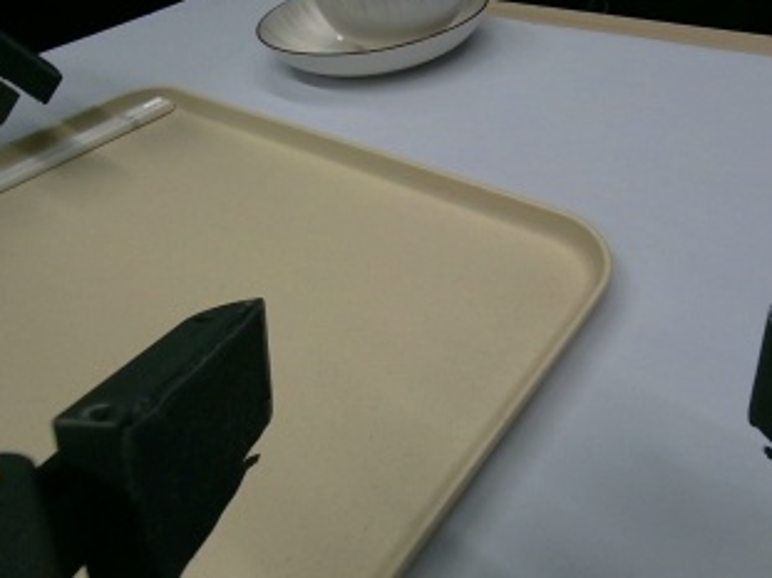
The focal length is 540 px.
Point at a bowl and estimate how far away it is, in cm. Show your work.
Position in the image: (378, 13)
Opposite edges: (321, 14), (455, 14)
Size in pixels = 455 - 321 = 134 px
Physical size ~ 10.0 cm
Distance from the camera = focal length * physical size / size in pixels = 540 * 10.0 / 134 = 40.3 cm
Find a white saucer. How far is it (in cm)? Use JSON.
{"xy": [294, 31], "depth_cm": 42.9}
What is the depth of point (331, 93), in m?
0.385
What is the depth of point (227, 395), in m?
0.076
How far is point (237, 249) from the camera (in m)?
0.266
